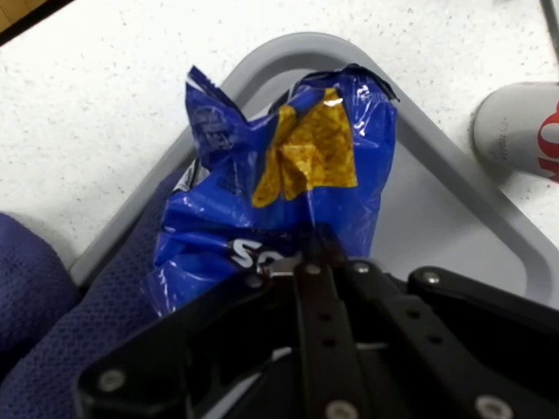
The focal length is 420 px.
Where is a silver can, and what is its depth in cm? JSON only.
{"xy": [538, 120], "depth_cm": 22.9}
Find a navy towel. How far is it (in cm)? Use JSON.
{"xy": [59, 336], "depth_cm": 22.8}
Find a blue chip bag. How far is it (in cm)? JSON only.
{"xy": [287, 172], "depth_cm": 15.5}
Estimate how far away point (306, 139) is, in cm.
15.4
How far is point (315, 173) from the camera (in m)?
0.155
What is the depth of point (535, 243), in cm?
30.1
